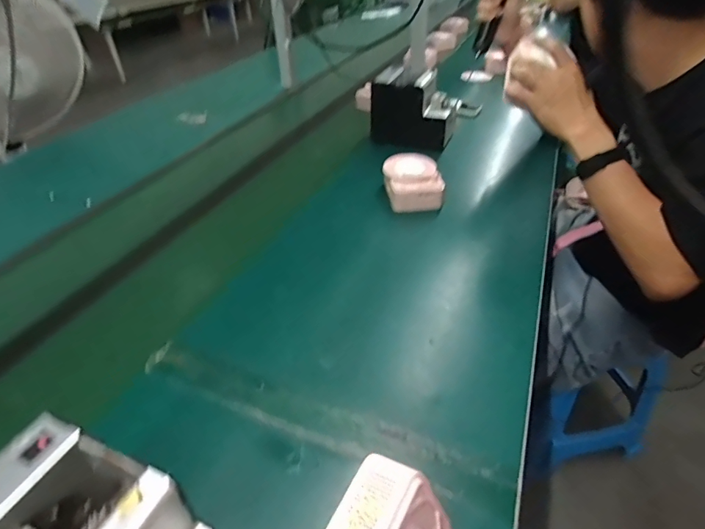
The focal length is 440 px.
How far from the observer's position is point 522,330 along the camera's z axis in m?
0.886

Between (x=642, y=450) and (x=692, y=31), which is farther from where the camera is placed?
(x=642, y=450)

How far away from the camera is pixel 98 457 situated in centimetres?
30.4

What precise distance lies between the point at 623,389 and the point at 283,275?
1.012 metres

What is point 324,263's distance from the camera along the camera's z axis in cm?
89.8

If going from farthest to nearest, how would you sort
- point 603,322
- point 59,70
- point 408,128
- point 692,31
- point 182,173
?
point 182,173
point 59,70
point 408,128
point 603,322
point 692,31

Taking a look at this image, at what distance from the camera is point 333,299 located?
904 millimetres

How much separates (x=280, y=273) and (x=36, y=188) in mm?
899

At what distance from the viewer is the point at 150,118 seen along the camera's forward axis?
137.1 centimetres

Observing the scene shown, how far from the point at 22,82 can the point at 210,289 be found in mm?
759

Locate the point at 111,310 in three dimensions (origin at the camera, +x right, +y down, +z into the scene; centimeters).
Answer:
(-45.4, 8.7, 82.4)

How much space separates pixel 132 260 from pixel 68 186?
0.661 m

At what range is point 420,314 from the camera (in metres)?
0.909

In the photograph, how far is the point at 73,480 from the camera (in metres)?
0.321

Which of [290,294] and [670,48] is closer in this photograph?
[670,48]

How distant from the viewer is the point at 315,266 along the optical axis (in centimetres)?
89.8

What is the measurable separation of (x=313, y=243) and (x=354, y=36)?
1685 millimetres

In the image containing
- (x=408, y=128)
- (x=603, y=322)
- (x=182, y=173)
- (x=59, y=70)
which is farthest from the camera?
(x=182, y=173)

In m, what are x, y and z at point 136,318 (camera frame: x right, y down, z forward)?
(-0.416, 0.104, 0.840)

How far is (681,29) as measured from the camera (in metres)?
0.605

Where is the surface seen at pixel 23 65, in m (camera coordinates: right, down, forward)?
(-0.809, -0.490, 1.072)

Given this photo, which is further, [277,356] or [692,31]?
[277,356]

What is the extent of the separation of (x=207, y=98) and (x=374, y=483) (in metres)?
1.361
